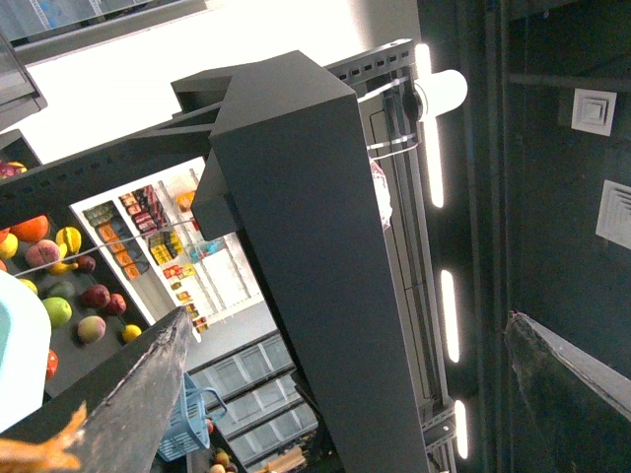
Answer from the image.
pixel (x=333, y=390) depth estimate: 38.3 cm
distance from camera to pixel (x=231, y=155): 25.9 cm
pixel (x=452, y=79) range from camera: 76.0 cm
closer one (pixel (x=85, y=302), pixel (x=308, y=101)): pixel (x=308, y=101)
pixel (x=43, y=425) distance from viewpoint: 6.3 cm
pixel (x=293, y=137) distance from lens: 26.0 cm
